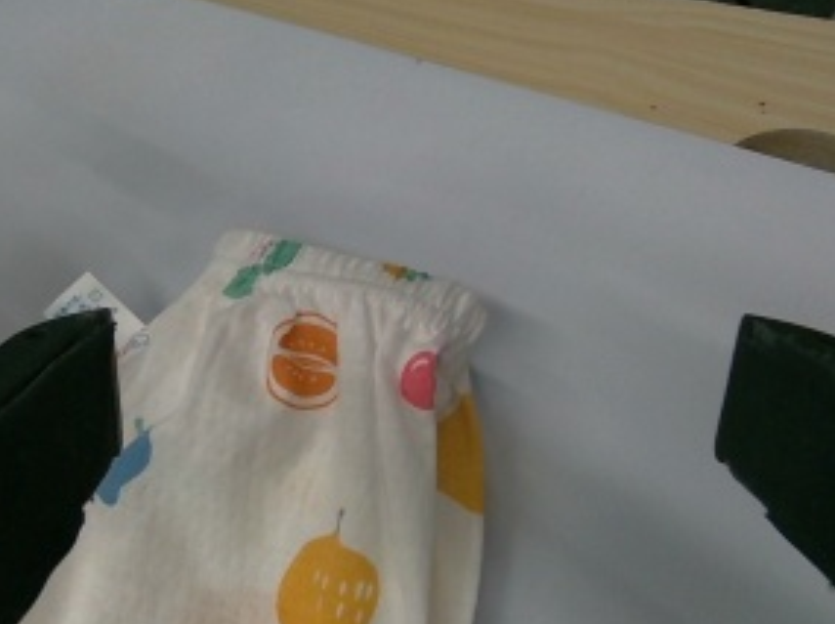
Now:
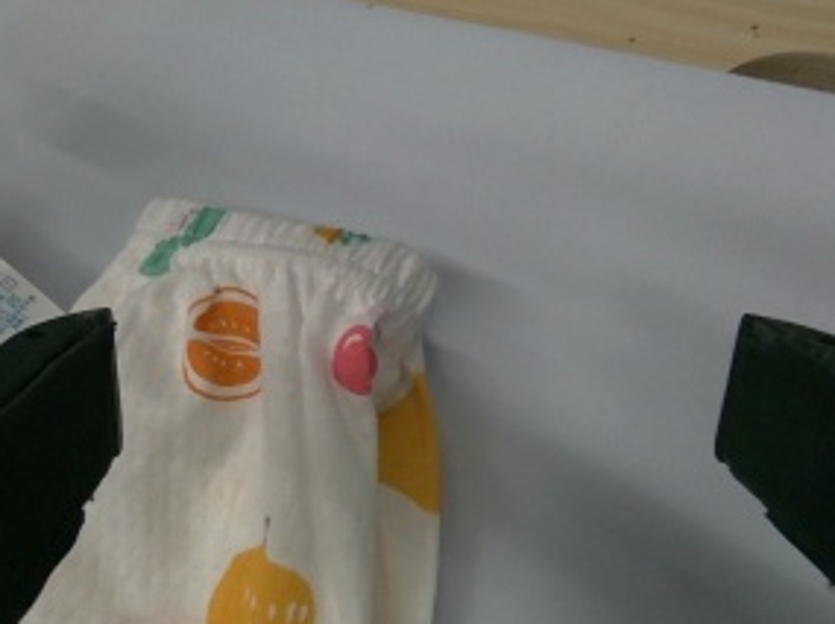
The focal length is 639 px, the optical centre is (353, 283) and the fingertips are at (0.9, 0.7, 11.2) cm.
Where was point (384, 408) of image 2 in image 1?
[438, 422]
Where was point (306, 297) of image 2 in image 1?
[379, 325]
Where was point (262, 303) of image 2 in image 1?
[339, 328]
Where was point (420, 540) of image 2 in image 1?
[465, 537]
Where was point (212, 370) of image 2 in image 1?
[292, 382]
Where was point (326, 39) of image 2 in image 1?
[378, 90]
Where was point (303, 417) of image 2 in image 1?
[375, 426]
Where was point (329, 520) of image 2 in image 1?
[396, 513]
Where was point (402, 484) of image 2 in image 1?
[450, 489]
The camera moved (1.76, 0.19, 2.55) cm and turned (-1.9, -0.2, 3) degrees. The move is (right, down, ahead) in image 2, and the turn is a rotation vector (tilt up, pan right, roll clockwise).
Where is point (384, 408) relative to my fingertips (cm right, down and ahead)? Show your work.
Match in image 1: (438, 422)
Lens distortion: small
With the camera's turn undone = (438, 422) rotated by (1.9, 0.2, -3) degrees = (446, 395)
Parallax in x = 446 - 384 = 62 px
Pixels from centre = 446 - 353 = 93 px
Depth = (focal length × move right - pixels from centre × move ahead) / parallax = (639 × 1.76 - 93 × 2.55) / 62 = (1124.64 - 237.15) / 62 = 887.49 / 62 = 14.3 cm
Right of the camera = (x - centre x) × depth / focal length = (384 - 353) × 14.3 / 639 = 0.7 cm
Down from the camera = (y - centre y) × depth / focal length = (408 - 283) × 14.3 / 639 = 2.8 cm
Offset = (right, down, depth) - fingertips = (0.7, 2.8, 14.3) - (0.9, 0.7, 11.2) = (-0.2, 2.1, 3.1) cm
Between the fingers? no
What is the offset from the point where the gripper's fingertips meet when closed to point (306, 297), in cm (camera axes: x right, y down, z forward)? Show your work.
Match in image 1: (379, 325)
Lens distortion: small
With the camera's turn undone = (379, 325) rotated by (1.9, 0.2, -3) degrees = (383, 302)
Parallax in x = 383 - 306 = 77 px
Pixels from centre = 383 - 353 = 30 px
Depth = (focal length × move right - pixels from centre × move ahead) / parallax = (639 × 1.76 - 30 × 2.55) / 77 = (1124.64 - 76.5) / 77 = 1048.14 / 77 = 13.6 cm
Right of the camera = (x - centre x) × depth / focal length = (306 - 353) × 13.6 / 639 = -1.0 cm
Down from the camera = (y - centre y) × depth / focal length = (297 - 283) × 13.6 / 639 = 0.3 cm
Offset = (right, down, depth) - fingertips = (-1.0, 0.3, 13.6) - (0.9, 0.7, 11.2) = (-1.9, -0.4, 2.4) cm
Between the fingers? no
